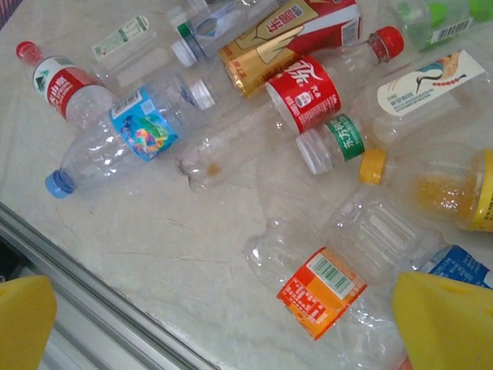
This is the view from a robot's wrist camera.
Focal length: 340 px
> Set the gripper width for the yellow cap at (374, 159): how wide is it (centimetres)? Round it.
2 centimetres
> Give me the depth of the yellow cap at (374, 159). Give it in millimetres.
275 millimetres
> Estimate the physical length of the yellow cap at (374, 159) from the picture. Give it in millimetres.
29 millimetres
